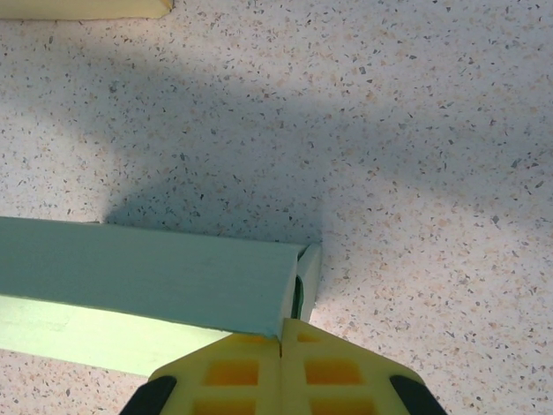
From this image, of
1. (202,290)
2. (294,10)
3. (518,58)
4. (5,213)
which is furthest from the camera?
(5,213)

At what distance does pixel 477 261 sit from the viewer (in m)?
0.189

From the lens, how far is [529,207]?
0.601 ft

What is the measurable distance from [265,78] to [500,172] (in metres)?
0.146

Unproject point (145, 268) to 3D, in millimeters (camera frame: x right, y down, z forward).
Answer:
(-39, 18, 101)

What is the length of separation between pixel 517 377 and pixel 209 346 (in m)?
0.193

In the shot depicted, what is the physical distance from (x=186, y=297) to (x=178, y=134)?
164mm

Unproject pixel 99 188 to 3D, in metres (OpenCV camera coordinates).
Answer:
(-0.125, -0.013, 0.241)

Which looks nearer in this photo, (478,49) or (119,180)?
(478,49)

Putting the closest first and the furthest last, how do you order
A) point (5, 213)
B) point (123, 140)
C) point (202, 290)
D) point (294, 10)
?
point (202, 290)
point (294, 10)
point (123, 140)
point (5, 213)

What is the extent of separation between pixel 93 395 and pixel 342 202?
0.728 feet

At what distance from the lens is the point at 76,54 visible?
0.801 ft

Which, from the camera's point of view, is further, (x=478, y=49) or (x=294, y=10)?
(x=294, y=10)

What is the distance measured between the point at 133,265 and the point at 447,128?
175mm

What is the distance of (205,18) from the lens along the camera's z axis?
0.223 metres

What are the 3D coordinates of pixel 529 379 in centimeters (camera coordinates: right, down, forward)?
(13.7, 9.3, 18.4)

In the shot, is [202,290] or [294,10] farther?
[294,10]

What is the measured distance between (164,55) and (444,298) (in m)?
0.231

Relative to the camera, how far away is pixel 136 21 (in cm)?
23.4

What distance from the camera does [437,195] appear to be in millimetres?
193

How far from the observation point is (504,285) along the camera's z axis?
0.186 meters

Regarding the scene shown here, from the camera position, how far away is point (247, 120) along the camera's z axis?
21.7 centimetres

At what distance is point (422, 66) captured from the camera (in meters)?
0.194
